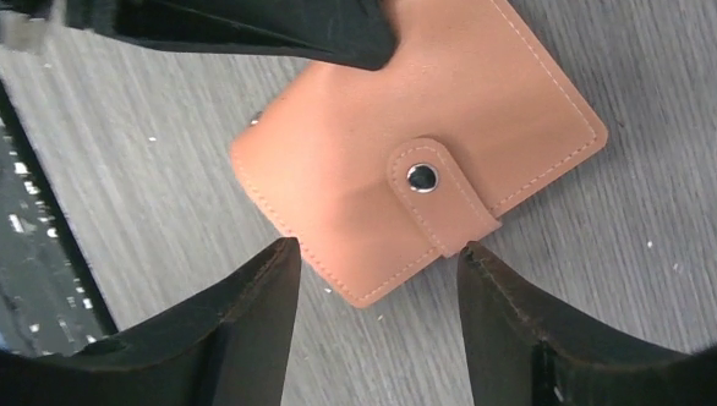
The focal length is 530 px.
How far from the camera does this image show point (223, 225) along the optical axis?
0.717 feet

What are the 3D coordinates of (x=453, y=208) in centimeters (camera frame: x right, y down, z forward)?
(3.0, 0.2, 16.7)

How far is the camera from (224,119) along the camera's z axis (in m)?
0.204

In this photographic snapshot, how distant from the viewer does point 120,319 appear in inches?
9.79

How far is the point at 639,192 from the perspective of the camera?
0.171 metres

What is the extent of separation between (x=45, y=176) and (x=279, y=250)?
0.157 meters

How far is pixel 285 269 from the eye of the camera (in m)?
0.132

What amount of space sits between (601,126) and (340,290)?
101 millimetres

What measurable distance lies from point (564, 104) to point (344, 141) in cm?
6.8

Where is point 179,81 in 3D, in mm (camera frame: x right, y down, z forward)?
(-68, -47, 205)

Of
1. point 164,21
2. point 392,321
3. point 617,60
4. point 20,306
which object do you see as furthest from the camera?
point 20,306

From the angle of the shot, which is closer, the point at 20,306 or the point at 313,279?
the point at 313,279

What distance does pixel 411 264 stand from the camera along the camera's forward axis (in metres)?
0.181

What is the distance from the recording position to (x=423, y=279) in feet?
0.660

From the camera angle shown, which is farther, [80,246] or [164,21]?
[80,246]

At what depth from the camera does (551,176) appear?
0.526 ft

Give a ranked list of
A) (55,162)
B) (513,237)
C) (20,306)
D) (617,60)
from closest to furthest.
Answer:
(617,60), (513,237), (55,162), (20,306)

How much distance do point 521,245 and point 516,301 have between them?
0.097 meters

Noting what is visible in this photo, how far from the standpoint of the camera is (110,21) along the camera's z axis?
0.119 metres

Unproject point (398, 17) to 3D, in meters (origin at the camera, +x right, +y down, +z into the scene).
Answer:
(0.012, -0.055, 0.154)

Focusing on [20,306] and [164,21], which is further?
[20,306]

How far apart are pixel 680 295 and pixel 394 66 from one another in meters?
0.125

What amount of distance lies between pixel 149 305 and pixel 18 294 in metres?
0.070
